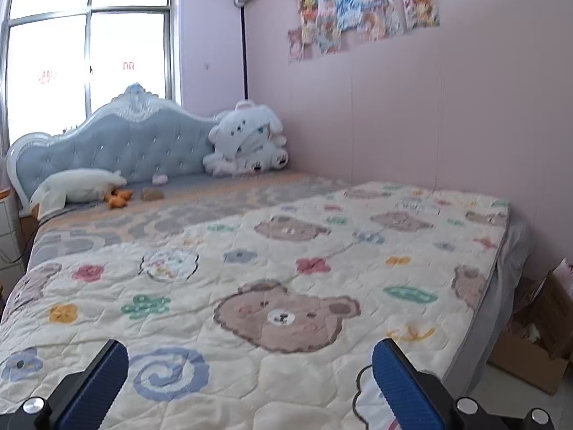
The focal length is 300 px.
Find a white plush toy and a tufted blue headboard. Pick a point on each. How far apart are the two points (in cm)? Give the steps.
White plush toy: pixel (248, 140), depth ≈ 220.6 cm
Tufted blue headboard: pixel (141, 135), depth ≈ 204.0 cm
Gap in the image plane ≈ 79.9 cm
Depth gap = 220.6 − 204.0 = 16.6 cm
Straight-line distance = √(gap in the image plane² + depth gap²) = √(79.9² + 16.6²) = 81.6 cm
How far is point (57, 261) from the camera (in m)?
0.70
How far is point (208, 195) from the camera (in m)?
1.64
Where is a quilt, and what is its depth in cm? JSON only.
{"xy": [248, 412], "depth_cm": 30.7}
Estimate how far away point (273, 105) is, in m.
2.33
